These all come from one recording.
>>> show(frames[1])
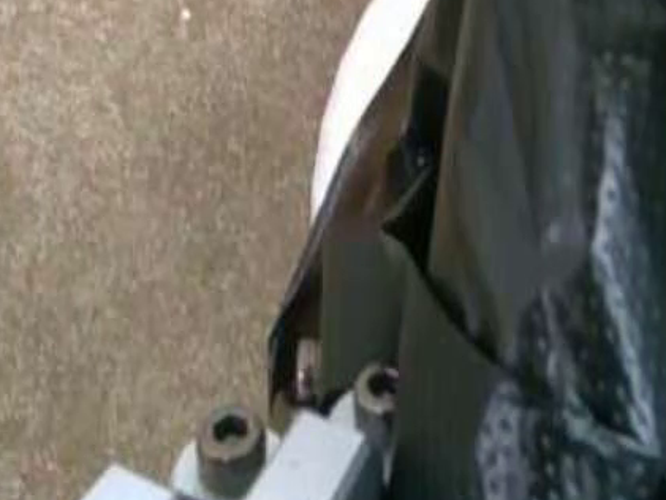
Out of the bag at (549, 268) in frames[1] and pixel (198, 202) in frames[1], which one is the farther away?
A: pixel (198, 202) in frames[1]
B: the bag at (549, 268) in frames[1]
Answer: A
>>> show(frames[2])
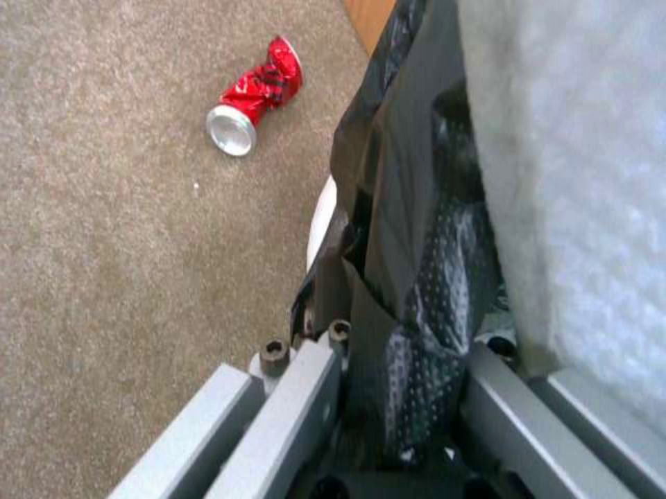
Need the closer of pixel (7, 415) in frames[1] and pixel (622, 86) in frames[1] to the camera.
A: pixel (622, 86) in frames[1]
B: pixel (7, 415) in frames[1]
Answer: A
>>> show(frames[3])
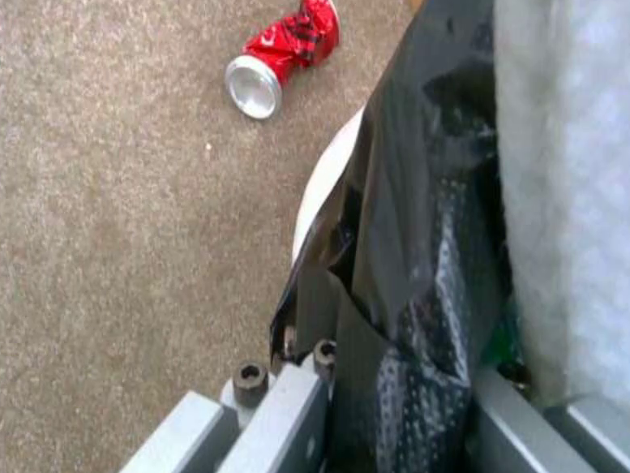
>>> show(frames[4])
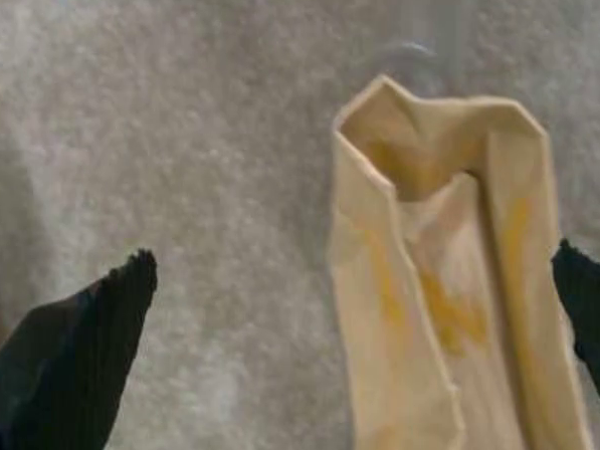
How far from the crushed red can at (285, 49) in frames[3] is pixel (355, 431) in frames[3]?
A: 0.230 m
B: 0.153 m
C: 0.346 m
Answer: C
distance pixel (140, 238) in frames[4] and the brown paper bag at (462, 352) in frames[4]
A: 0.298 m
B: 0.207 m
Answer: B
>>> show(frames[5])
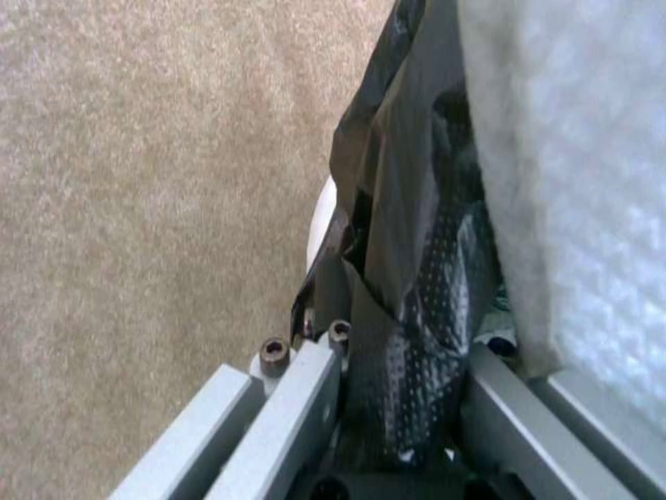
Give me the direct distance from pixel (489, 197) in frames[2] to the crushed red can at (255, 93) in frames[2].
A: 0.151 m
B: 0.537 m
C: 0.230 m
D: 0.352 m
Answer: D
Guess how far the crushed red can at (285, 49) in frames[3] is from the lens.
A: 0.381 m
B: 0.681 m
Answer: A
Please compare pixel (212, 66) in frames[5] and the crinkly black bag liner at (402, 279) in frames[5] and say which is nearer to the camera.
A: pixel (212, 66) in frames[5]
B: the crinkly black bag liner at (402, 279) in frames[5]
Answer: B
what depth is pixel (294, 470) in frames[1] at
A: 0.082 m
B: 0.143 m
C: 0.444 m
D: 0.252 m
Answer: A
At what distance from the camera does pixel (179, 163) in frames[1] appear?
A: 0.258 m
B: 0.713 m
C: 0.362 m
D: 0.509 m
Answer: C
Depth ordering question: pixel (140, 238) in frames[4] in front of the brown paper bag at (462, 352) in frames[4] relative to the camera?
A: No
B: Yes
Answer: A
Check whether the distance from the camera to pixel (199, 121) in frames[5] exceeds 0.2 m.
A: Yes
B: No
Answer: A
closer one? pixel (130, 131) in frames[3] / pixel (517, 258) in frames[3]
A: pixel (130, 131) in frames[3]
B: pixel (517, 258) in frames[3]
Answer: B
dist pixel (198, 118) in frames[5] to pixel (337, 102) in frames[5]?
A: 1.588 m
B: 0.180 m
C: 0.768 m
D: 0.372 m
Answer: B
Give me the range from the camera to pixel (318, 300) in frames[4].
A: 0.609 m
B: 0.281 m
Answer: B
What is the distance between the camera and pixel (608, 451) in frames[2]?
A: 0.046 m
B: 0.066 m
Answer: B
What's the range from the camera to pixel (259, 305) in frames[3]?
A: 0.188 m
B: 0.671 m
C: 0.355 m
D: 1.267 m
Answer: C
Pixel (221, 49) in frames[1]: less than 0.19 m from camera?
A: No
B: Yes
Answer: A
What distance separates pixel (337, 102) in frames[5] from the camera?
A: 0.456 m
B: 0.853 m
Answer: A
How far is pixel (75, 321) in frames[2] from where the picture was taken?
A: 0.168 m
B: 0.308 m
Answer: B
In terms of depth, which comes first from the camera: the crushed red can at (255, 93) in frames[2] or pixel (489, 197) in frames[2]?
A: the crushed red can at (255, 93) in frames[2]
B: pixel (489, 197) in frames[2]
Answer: B
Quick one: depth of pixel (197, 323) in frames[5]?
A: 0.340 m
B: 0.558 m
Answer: A
